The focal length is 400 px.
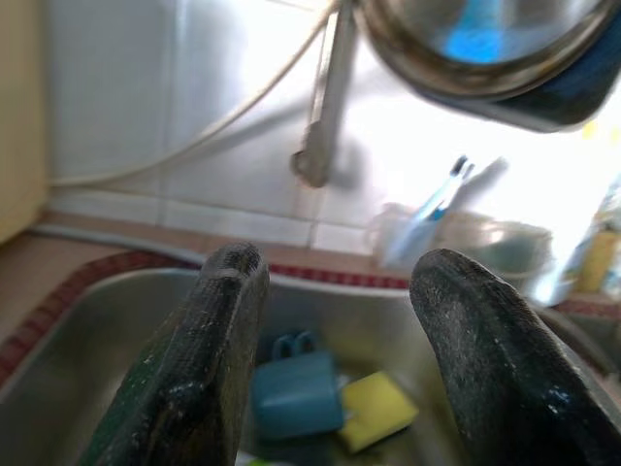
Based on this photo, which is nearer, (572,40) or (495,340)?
(495,340)

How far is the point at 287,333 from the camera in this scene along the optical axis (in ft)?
1.496

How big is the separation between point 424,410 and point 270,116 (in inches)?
15.33

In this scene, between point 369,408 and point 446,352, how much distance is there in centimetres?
40.4

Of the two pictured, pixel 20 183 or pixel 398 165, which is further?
pixel 398 165

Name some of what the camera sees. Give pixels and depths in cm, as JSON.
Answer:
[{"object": "cup", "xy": [296, 393], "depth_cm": 38.8}]

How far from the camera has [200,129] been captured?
0.445 m

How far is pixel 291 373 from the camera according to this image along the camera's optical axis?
1.319ft

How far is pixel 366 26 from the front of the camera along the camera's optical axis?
0.420 metres

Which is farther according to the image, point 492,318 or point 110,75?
point 110,75

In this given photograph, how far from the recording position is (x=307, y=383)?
39.1cm

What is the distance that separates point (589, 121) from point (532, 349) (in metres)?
0.533

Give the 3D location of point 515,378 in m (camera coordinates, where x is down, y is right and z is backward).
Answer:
(0.023, 0.031, -0.060)

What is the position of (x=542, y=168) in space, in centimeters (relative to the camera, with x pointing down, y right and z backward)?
(-8.0, 29.4, -49.8)

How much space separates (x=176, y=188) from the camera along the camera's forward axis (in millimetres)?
464

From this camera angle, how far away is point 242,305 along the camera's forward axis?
0.239 feet

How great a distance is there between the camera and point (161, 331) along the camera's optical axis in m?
0.065

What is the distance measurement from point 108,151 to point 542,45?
0.468m
